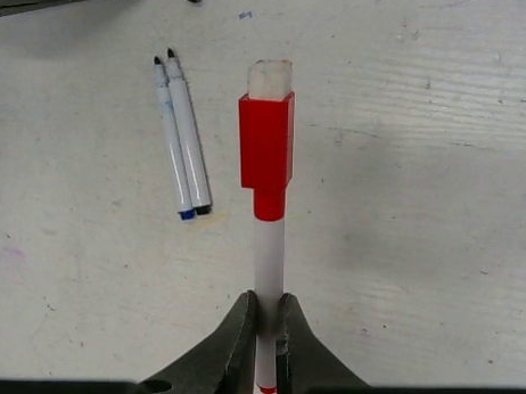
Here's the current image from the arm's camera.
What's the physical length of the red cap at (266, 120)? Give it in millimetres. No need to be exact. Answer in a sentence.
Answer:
Tip to tip, the red cap at (266, 120) measures about 32 mm.
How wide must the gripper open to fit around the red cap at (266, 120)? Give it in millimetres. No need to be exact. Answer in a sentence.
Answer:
The true width of the red cap at (266, 120) is 13 mm.
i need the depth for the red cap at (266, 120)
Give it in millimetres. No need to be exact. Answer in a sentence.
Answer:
The red cap at (266, 120) is at a depth of 109 mm.
